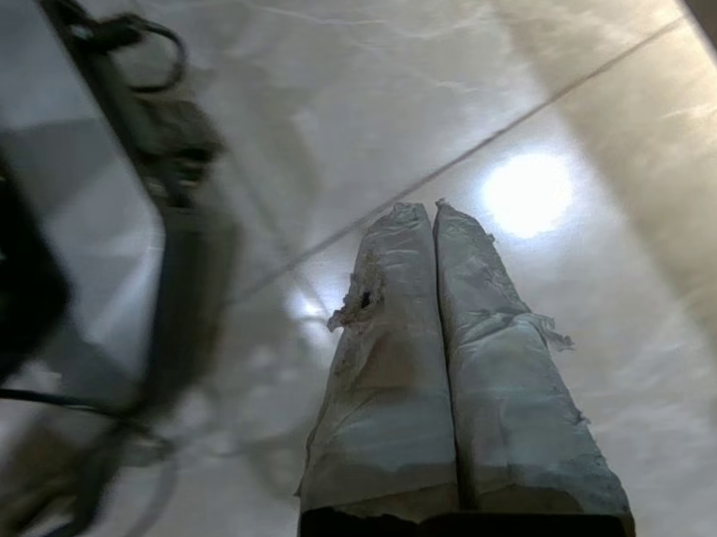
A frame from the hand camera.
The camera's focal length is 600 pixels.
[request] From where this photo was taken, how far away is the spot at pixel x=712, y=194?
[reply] 59.9 cm
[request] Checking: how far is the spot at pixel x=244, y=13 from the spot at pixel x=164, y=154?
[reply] 23.2 cm
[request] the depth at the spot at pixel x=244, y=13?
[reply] 65.6 cm
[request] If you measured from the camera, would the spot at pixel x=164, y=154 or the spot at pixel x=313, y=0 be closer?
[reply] The spot at pixel x=164, y=154
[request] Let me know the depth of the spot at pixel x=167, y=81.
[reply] 67.0 cm
